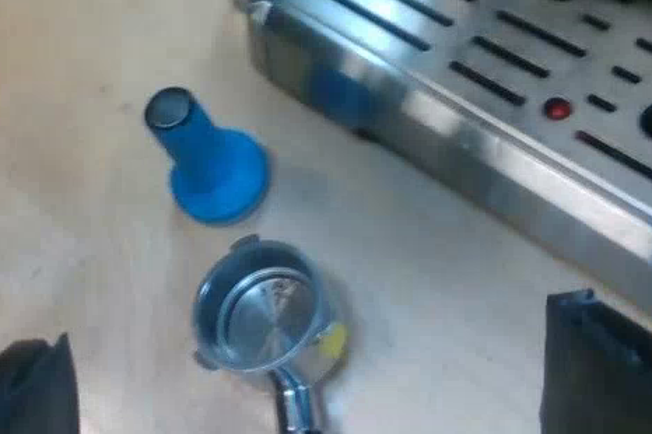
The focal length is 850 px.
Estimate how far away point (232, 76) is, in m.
0.466
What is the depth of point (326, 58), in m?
0.386
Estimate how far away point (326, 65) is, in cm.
38.6
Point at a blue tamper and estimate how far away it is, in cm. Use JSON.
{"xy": [206, 164], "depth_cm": 39.2}
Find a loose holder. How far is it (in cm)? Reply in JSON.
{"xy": [256, 311], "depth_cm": 37.4}
